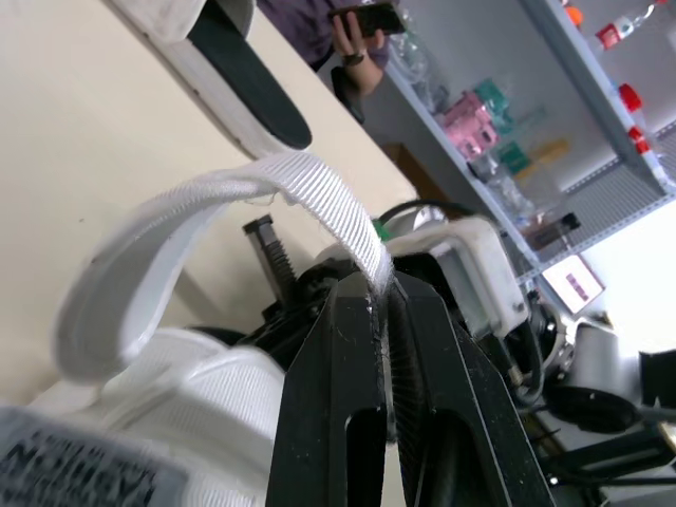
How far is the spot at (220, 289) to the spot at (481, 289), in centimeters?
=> 13.7
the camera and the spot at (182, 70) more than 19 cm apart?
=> Yes.
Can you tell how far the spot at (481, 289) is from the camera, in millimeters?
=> 147
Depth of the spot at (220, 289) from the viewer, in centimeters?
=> 22.3
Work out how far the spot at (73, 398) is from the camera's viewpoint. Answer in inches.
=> 4.2
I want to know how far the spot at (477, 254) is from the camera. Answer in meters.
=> 0.147
